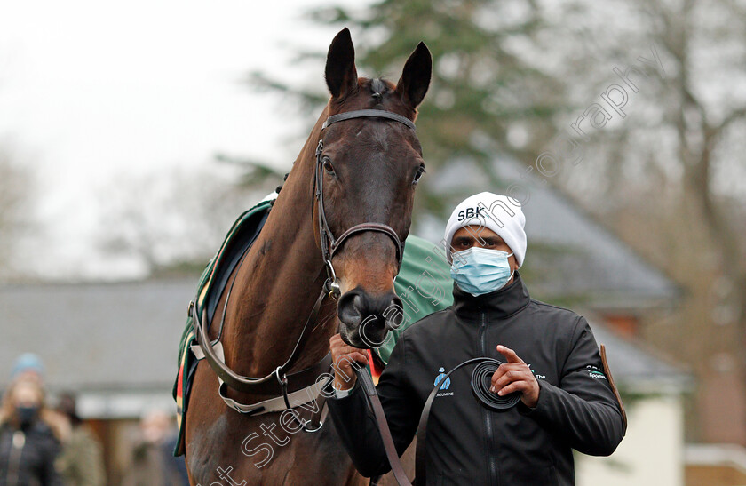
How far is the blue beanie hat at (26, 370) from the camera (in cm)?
1339.1
